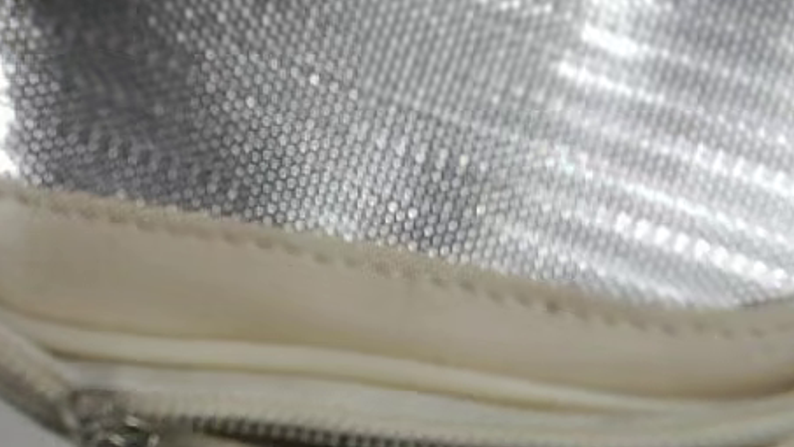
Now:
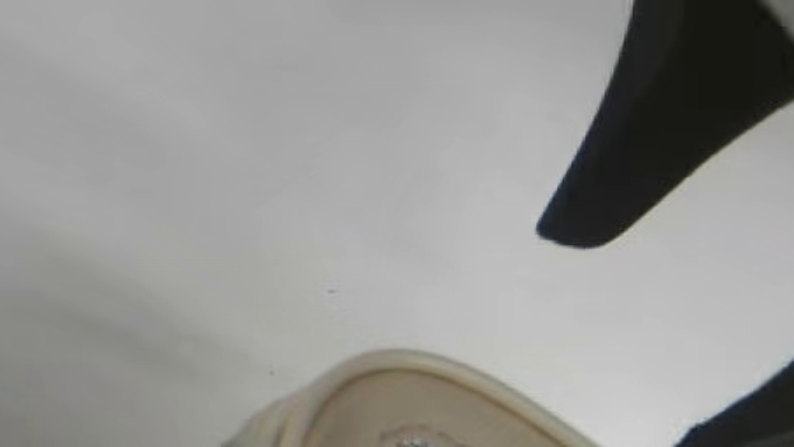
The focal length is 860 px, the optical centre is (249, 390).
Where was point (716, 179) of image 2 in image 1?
out of view
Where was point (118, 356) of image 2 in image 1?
out of view
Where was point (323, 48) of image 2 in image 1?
out of view
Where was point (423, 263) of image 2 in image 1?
out of view
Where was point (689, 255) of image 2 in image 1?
out of view
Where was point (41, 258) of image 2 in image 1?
out of view
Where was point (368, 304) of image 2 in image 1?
out of view
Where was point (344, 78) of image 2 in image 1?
out of view
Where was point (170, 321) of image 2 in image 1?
out of view
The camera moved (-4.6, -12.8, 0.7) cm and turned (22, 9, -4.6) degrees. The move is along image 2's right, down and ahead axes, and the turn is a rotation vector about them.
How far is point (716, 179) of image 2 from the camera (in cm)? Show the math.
In image 1: out of view, so can't triangulate
Estimated depth ≈ 37.7 cm
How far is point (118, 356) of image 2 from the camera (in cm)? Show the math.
In image 1: out of view, so can't triangulate
Estimated depth ≈ 28.0 cm
